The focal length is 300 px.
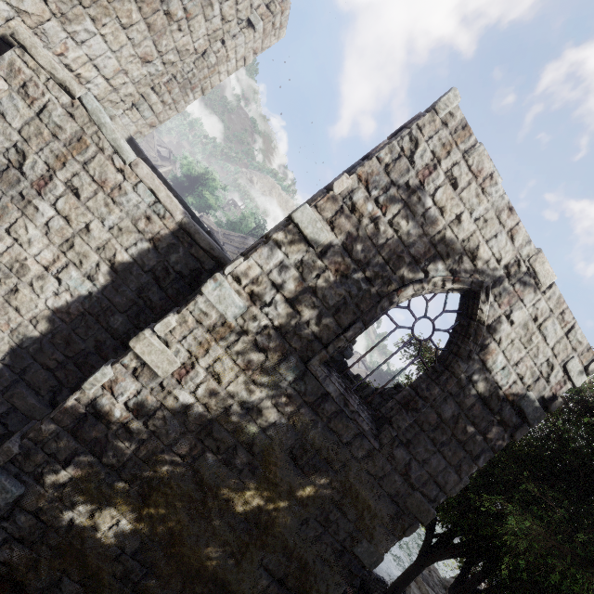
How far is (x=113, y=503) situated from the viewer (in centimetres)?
463

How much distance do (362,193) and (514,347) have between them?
13.4ft

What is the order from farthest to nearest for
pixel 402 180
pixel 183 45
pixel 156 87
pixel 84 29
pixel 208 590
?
1. pixel 156 87
2. pixel 183 45
3. pixel 84 29
4. pixel 208 590
5. pixel 402 180

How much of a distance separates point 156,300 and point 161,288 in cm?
24

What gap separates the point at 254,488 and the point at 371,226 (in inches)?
188

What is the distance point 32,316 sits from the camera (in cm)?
523

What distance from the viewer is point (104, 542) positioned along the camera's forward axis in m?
4.67

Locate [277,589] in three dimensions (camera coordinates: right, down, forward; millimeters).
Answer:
(-360, 5276, 5352)

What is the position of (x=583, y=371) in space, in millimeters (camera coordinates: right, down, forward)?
(5656, 1476, 5867)

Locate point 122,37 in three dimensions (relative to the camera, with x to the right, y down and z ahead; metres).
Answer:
(-3.75, -5.55, 6.36)

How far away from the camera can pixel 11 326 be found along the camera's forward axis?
520 cm

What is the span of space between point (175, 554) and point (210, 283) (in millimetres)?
4540

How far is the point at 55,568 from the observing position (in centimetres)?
459

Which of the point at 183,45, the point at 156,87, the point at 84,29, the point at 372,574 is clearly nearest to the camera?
the point at 84,29

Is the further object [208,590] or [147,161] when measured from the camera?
[147,161]

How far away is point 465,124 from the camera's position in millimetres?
4816

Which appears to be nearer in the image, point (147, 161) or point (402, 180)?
point (402, 180)

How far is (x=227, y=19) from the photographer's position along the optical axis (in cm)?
788

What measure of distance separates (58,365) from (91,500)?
239 cm

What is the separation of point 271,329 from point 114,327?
307 centimetres

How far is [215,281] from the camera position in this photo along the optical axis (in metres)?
4.41

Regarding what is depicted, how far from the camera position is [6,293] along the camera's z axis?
5.12m

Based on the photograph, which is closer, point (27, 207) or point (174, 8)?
point (27, 207)
